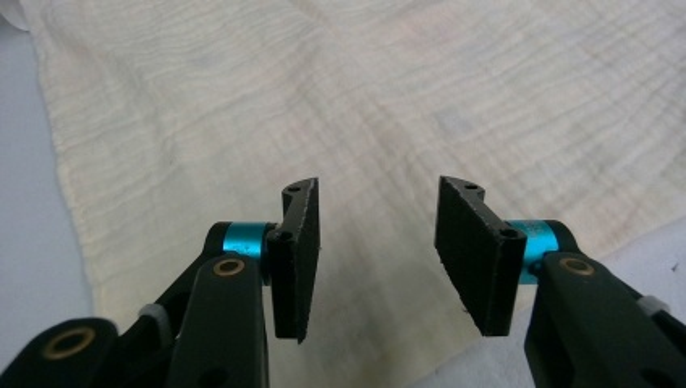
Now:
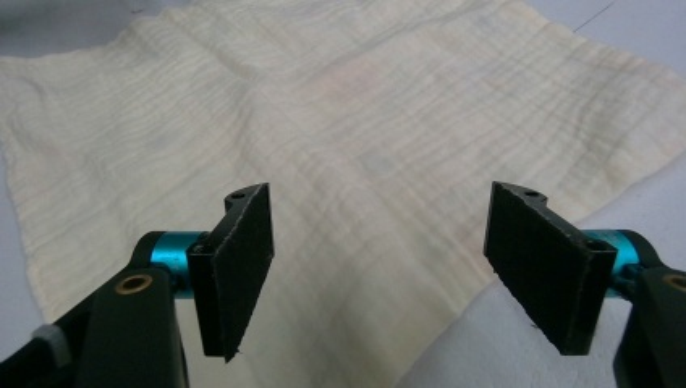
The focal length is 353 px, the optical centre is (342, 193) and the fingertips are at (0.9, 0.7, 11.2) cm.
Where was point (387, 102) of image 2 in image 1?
[469, 57]
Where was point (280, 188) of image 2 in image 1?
[340, 133]
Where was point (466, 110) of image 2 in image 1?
[558, 77]
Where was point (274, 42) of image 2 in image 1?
out of view
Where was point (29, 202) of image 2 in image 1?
[61, 101]
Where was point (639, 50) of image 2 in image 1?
out of view
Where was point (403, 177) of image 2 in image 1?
[484, 142]
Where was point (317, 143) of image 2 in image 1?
[388, 92]
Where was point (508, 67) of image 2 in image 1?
[609, 33]
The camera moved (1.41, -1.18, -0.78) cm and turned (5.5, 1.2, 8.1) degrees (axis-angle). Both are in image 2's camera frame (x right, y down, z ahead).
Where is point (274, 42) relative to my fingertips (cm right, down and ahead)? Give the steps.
In image 1: out of view, so can't triangulate
Depth by eye ≈ 23.0 cm
Right of the camera = (x - centre x) × depth / focal length = (274 - 342) × 23.0 / 353 = -4.4 cm
Down from the camera = (y - centre y) × depth / focal length = (42 - 193) × 23.0 / 353 = -9.8 cm
Offset = (right, down, depth) - fingertips = (-4.4, -9.8, 23.0) - (0.9, 0.7, 11.2) = (-5.3, -10.5, 11.8) cm
Would closing now pinch that exact spot? no
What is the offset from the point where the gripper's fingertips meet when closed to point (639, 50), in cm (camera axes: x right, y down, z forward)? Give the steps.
In image 1: out of view, so can't triangulate
Depth by eye ≈ 18.4 cm
Right of the camera ≈ 15.7 cm
Down from the camera ≈ -7.5 cm
Offset = (right, down, depth) - fingertips = (15.7, -7.5, 18.4) - (0.9, 0.7, 11.2) = (14.8, -8.2, 7.2) cm
Would closing now pinch that exact spot? no
